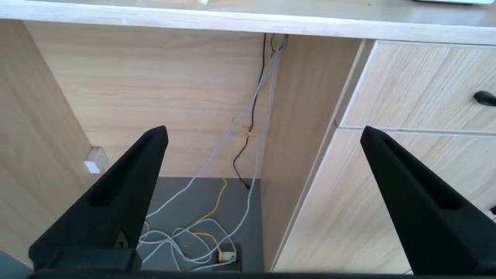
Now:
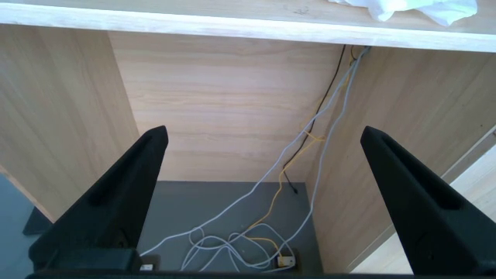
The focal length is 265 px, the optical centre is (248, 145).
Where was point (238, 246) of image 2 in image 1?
[180, 241]
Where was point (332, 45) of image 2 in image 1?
[253, 36]
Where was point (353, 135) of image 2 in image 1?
[280, 128]
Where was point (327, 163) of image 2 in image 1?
[267, 158]
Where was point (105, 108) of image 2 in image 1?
[23, 100]
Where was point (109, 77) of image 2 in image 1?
[31, 70]
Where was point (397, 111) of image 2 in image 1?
[295, 103]
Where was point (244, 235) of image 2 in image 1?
[188, 230]
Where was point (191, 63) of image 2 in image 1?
[117, 56]
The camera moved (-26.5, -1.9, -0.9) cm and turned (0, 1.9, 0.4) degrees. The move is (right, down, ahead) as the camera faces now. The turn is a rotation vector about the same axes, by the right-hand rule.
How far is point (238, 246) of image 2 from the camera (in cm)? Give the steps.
In image 1: (180, 241)
Lens distortion: small
Without the rotation = (180, 241) rotated by (0, -1.9, -0.4) degrees = (171, 242)
Disparity in x = 171 − 238 = -67 px
Pixels from centre = 171 − 248 = -77 px
Depth = (focal length × move right − pixels from centre × move ahead) ÷ disparity = (265 × (-26.5) − (-77) × (-0.9)) ÷ (-67) = (-7022.5 − 69.3) ÷ (-67) = -7091.8 ÷ (-67) = 105.8 cm
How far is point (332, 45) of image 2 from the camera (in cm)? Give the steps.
In image 1: (253, 36)
Lens distortion: small
Without the rotation = (253, 36) rotated by (0, -1.9, -0.4) degrees = (243, 36)
Disparity in x = 243 − 332 = -89 px
Pixels from centre = 243 − 248 = -5 px
Depth = (focal length × move right − pixels from centre × move ahead) ÷ disparity = (265 × (-26.5) − (-5) × (-0.9)) ÷ (-89) = (-7022.5 − 4.5) ÷ (-89) = -7027 ÷ (-89) = 79.0 cm
